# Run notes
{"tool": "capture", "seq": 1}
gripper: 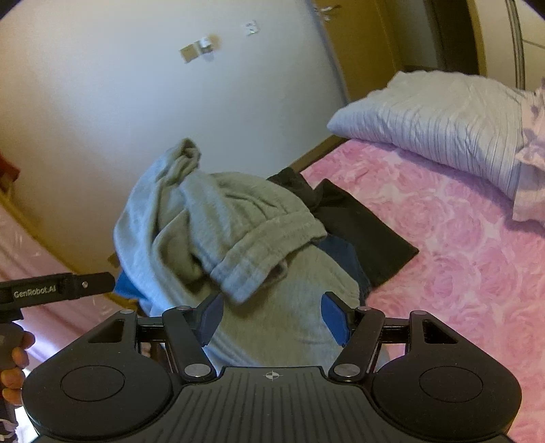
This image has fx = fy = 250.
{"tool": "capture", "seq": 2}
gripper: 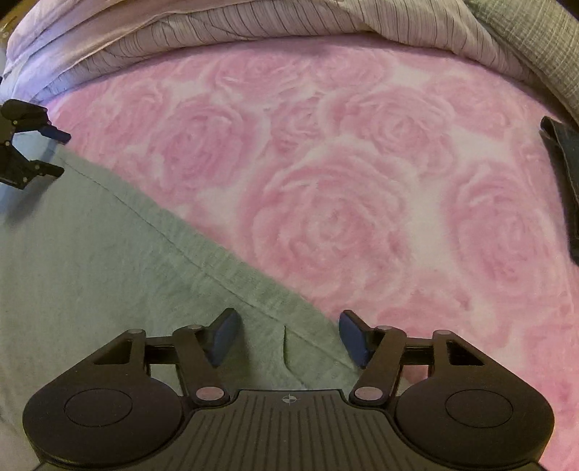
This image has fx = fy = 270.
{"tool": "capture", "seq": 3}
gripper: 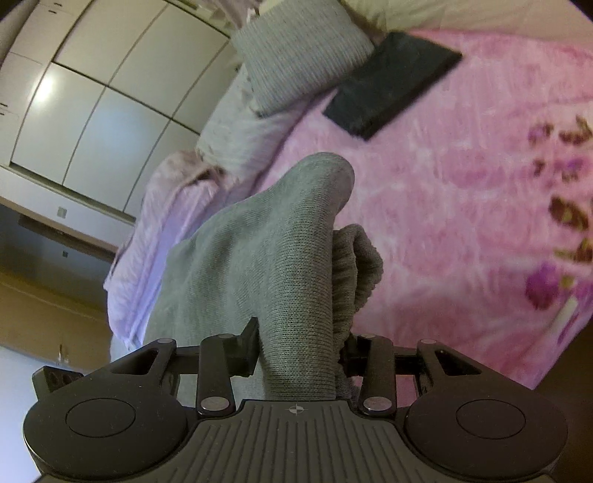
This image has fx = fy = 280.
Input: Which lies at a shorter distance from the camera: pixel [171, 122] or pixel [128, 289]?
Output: Pixel [128, 289].
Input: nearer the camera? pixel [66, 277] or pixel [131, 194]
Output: Pixel [131, 194].
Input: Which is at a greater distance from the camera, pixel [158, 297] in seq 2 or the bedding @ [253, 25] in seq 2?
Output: The bedding @ [253, 25] in seq 2.
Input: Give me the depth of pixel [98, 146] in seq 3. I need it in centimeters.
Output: 163.4 cm.
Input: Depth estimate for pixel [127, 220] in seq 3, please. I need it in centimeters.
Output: 206.4 cm.
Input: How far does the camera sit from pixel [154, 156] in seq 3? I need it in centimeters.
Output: 191.8 cm.
